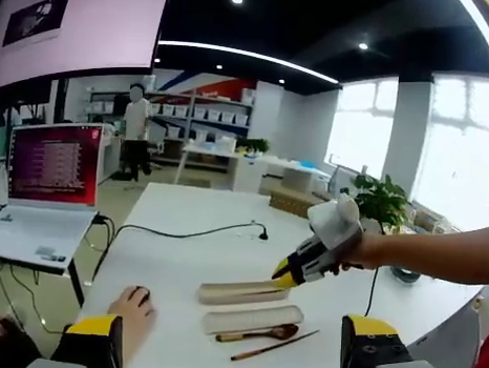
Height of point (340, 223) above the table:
0.29 m
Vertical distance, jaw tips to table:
0.29 m
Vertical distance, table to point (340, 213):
0.31 m
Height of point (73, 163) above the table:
0.25 m
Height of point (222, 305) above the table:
0.00 m
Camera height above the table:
0.38 m
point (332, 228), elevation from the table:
0.28 m
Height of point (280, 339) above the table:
0.00 m
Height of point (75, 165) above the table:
0.25 m
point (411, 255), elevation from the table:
0.28 m
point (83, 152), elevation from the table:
0.28 m
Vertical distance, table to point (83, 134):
0.33 m
